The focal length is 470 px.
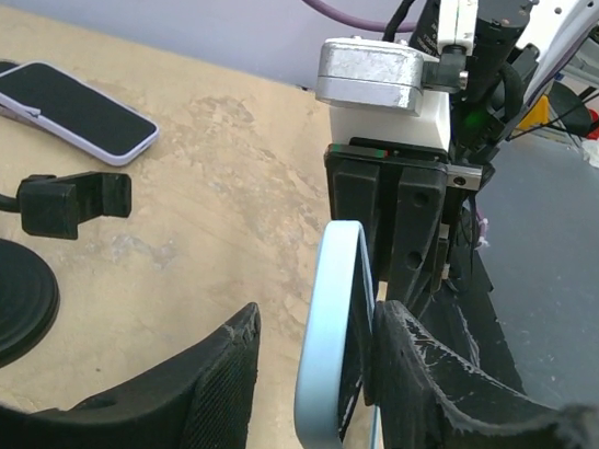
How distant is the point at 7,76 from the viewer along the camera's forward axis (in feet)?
1.65

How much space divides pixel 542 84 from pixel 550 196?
0.37 metres

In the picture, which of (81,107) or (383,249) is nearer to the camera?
(383,249)

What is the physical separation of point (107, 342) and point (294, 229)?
219mm

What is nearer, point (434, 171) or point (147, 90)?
point (434, 171)

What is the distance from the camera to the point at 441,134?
218 mm

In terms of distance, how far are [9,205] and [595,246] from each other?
74.4 centimetres

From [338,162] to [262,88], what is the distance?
0.49 m

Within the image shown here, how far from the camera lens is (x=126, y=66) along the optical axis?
0.62 m

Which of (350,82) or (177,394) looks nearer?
(177,394)

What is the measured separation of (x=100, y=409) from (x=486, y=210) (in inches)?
25.68

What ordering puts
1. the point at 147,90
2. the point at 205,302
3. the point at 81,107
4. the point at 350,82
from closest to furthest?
the point at 350,82 → the point at 205,302 → the point at 81,107 → the point at 147,90

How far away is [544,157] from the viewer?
2.753 ft

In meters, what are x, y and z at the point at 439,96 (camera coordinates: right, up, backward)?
(0.063, 0.057, -0.206)

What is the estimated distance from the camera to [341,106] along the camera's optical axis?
222 mm

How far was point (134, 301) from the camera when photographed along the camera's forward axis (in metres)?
0.41

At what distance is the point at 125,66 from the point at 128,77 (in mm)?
24

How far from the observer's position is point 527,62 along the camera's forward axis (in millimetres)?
325

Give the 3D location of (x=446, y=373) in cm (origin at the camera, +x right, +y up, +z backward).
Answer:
(2.8, -2.9, -8.7)

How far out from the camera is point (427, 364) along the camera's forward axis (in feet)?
0.31

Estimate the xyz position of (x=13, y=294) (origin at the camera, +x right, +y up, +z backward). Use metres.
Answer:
(-0.206, -0.051, -0.363)

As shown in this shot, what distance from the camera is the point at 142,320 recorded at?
39.6 centimetres

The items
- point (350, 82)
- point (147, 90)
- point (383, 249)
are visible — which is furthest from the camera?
point (147, 90)
